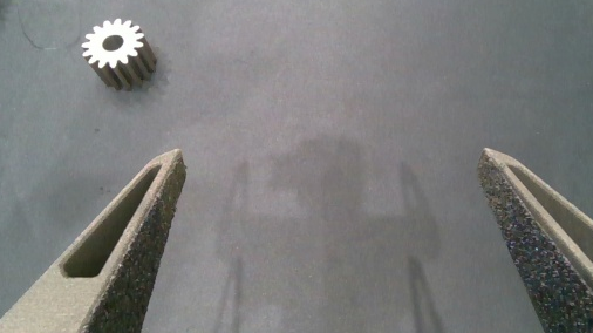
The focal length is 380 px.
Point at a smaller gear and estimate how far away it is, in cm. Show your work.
Location: (120, 56)
Edge pixels: (102, 25), (134, 85)
Size in pixels = √((134 − 102)² + (85 − 25)²) = 68 px
Actual size ≈ 4.5 cm
Distance = focal length × actual size / size in pixels = 380 × 4.5 / 68 = 25.1 cm
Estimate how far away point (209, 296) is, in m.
0.217
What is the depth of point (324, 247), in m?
0.226
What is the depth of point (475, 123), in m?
0.256
